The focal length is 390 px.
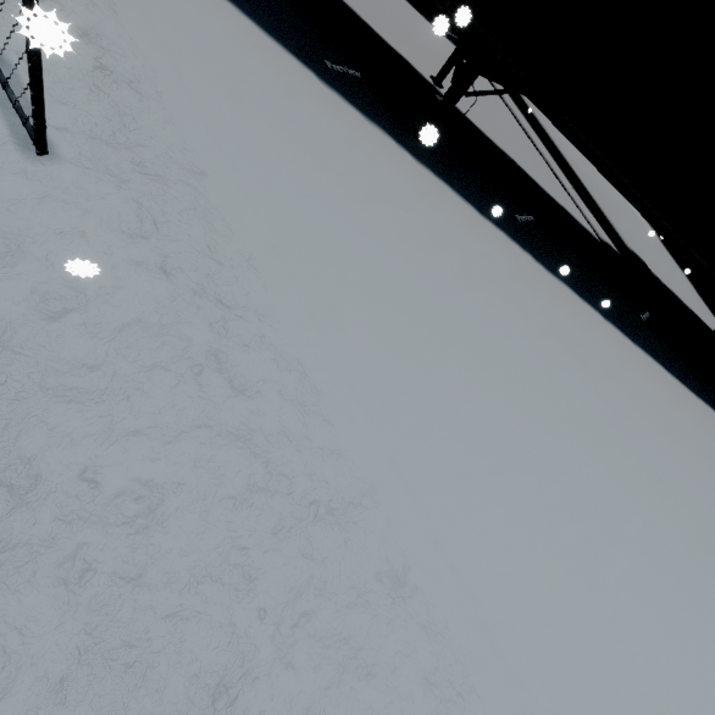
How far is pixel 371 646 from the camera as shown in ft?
6.97

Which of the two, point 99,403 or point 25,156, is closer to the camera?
point 99,403

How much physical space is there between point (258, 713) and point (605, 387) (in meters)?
5.52

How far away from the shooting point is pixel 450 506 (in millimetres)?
2996

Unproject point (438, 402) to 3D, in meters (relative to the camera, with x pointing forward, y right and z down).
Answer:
(3.44, 0.72, 0.40)

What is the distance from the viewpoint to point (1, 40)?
2522mm

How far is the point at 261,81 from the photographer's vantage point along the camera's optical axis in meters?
4.11

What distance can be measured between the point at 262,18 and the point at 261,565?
5.80 m

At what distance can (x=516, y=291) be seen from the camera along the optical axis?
5.21 meters

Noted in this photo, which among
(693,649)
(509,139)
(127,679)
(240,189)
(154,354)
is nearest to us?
(127,679)

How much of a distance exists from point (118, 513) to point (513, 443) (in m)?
3.26

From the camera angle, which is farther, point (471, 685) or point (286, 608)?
point (471, 685)

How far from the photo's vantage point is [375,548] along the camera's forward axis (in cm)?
244

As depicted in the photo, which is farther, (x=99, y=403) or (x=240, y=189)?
(x=240, y=189)

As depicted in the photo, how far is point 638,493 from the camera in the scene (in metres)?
4.63

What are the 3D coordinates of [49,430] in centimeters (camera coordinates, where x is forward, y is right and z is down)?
(178, -140, 33)

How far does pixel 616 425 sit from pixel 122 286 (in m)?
5.71

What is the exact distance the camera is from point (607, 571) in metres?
3.69

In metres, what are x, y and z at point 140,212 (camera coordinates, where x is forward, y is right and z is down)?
(2.52, -1.38, -0.92)

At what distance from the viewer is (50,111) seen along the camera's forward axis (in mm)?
2484

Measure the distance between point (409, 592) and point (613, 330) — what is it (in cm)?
606

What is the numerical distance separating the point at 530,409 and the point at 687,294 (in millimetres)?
8666

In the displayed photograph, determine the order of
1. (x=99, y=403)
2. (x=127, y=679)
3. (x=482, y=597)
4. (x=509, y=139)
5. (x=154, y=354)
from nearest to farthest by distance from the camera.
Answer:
(x=127, y=679) < (x=99, y=403) < (x=154, y=354) < (x=482, y=597) < (x=509, y=139)
